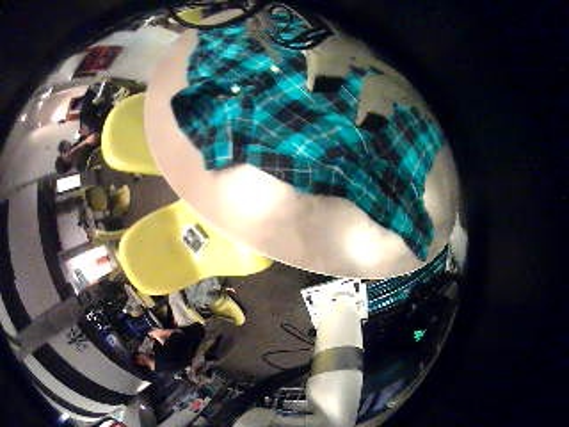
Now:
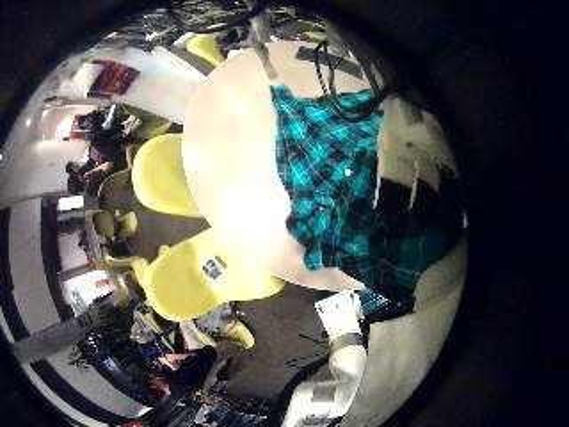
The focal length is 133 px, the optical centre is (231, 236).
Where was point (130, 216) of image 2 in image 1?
[124, 189]
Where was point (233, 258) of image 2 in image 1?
[215, 227]
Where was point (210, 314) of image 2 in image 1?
[198, 289]
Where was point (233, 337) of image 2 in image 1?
[224, 313]
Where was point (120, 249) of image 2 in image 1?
[116, 224]
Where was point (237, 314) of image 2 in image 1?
[226, 290]
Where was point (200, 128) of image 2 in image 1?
[162, 75]
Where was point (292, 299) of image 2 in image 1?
[285, 278]
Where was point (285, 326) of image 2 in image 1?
[276, 306]
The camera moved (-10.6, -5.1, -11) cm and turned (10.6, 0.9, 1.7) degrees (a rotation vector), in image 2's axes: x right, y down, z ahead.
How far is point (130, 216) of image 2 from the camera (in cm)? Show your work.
In image 1: (124, 189)
Lens distortion: too large to triangulate
Depth by eye: about 216.8 cm
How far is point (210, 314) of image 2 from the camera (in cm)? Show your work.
In image 1: (198, 289)
Lens distortion: too large to triangulate
Depth by eye: about 117.7 cm
